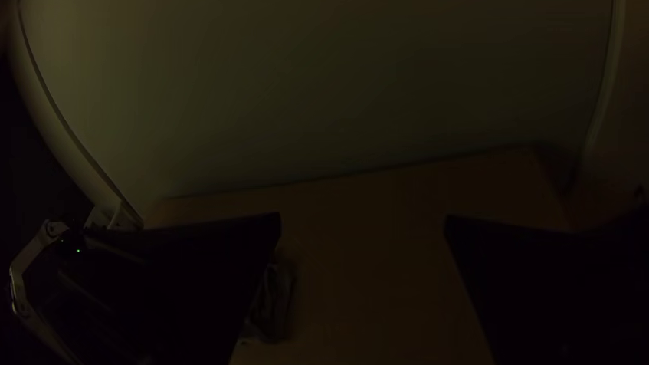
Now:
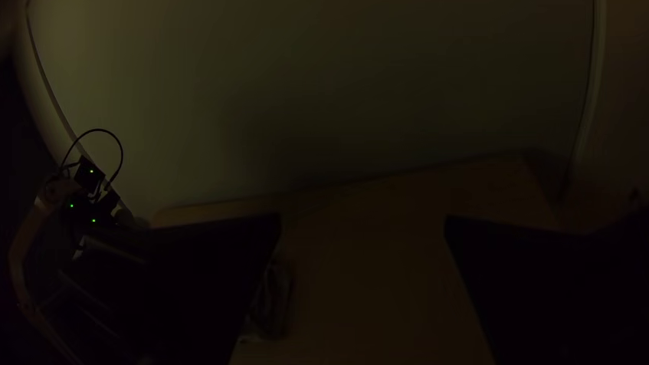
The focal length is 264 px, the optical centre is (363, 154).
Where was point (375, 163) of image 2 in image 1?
[380, 153]
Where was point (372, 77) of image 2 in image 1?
[378, 63]
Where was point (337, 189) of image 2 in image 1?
[339, 181]
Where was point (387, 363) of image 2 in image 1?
out of view
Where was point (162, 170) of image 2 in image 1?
[158, 161]
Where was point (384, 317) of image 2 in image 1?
[388, 321]
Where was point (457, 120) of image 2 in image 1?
[467, 110]
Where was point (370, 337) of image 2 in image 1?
[374, 341]
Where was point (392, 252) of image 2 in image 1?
[398, 251]
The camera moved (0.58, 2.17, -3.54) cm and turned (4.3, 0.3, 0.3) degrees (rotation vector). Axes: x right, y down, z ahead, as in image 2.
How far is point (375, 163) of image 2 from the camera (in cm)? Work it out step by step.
Match in image 1: (380, 153)
Lens distortion: small
Corrected for the turn = (380, 153) rotated by (-4.3, -0.3, -0.3) degrees = (379, 173)
Shift in y = 173 - 163 = 10 px
Pixels from centre = 173 - 154 = 19 px
Depth = (focal length * move down - pixels from centre * move ahead) / shift = (264 * 2.17 - 19 * (-3.54)) / 10 = (572.88 - (-67.26)) / 10 = 640.14 / 10 = 64.0 cm
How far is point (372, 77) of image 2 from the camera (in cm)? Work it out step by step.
Match in image 1: (378, 63)
Lens distortion: small
Corrected for the turn = (378, 63) rotated by (-4.3, -0.3, -0.3) degrees = (376, 85)
Shift in y = 85 - 77 = 8 px, too small to triangulate
Depth by eye ~ 50.2 cm
